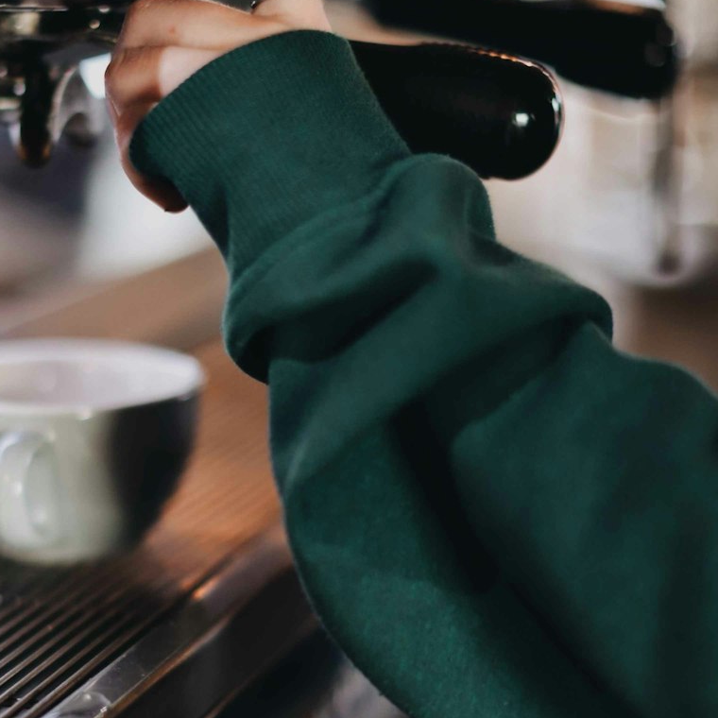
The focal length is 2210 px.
Query: Do you know how wide the ribbed cuff located at 267,139 is (centimeters)?
Result: 7.9
Query: distance from camera to the white ceramic cup located at 61,440 (centimeters)?
Result: 87.4
